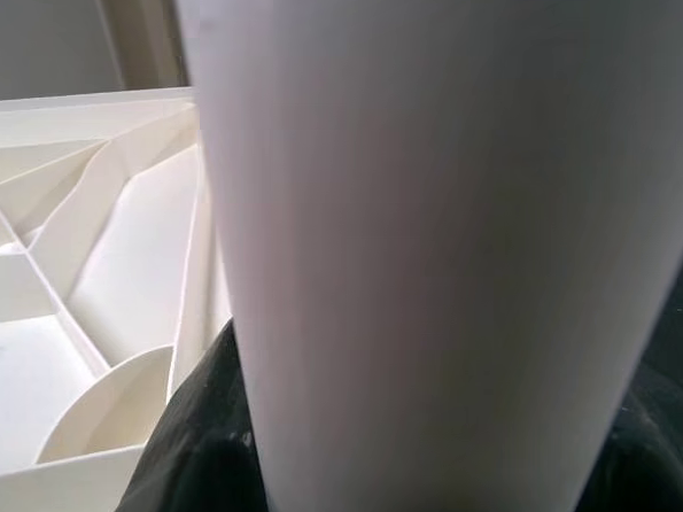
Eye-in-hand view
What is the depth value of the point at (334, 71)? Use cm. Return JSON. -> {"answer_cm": 4.4}
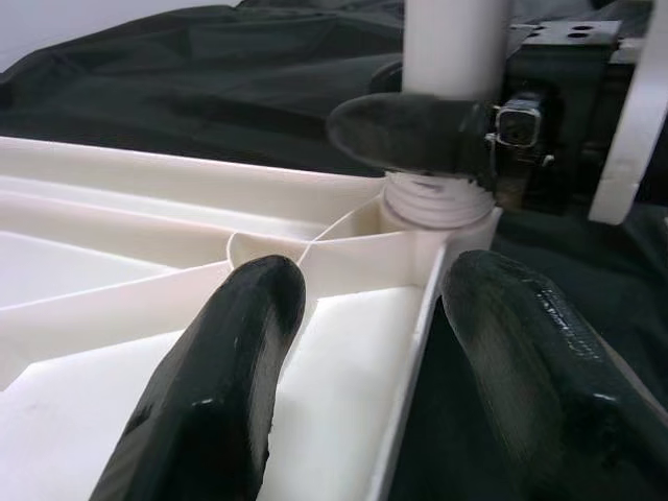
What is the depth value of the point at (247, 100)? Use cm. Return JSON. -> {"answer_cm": 34.2}
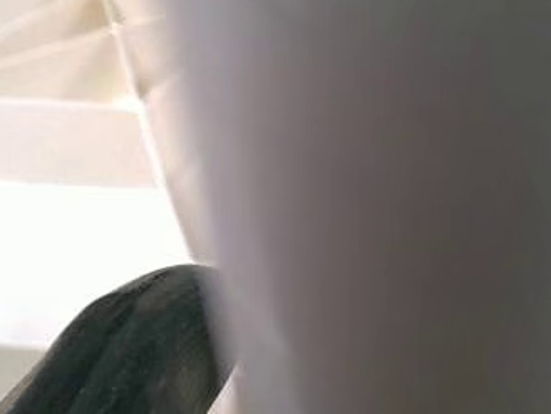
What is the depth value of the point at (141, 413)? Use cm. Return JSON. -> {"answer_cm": 7.1}
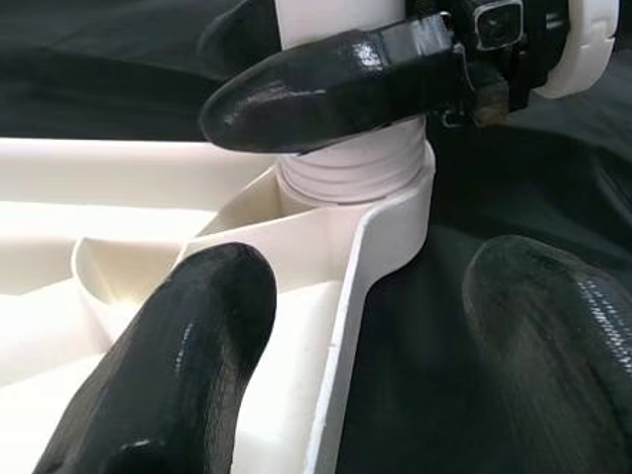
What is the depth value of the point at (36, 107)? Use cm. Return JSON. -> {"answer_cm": 29.1}
